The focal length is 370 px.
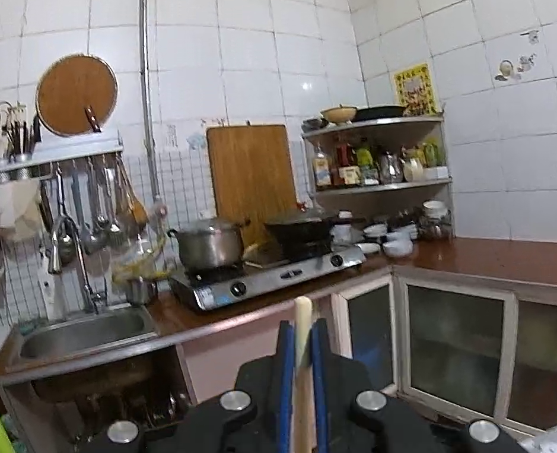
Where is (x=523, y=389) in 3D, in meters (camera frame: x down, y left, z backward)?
(0.585, -0.871, -0.998)

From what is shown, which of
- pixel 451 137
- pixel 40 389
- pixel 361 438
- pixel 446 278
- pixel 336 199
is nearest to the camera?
pixel 361 438

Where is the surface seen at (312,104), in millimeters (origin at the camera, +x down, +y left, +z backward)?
(-681, -183, -1954)

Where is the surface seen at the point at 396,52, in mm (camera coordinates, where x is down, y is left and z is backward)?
(-1019, -674, -1883)

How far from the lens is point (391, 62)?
1.936 m

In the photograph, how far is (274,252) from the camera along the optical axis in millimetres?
1542

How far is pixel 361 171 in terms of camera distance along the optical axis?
5.972 feet

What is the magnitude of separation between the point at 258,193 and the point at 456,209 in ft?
3.378

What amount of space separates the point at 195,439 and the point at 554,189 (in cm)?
172.7

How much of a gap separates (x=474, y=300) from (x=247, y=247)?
1.013 meters

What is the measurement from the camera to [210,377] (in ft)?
3.609

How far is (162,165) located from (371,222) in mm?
1176

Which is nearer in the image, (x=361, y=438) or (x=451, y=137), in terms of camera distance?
(x=361, y=438)

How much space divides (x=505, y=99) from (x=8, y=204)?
6.980 ft

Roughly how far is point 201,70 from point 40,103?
773 mm

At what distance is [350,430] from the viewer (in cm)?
7.1

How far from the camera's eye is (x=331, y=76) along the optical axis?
6.653ft

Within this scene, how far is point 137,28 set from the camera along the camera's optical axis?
1.449m

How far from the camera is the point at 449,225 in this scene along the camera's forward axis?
5.781 feet

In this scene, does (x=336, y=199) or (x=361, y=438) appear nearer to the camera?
(x=361, y=438)

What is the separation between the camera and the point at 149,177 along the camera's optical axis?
1.513 metres

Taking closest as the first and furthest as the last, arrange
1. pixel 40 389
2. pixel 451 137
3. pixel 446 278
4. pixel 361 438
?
pixel 361 438 < pixel 40 389 < pixel 446 278 < pixel 451 137

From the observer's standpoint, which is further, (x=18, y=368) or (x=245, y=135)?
(x=245, y=135)
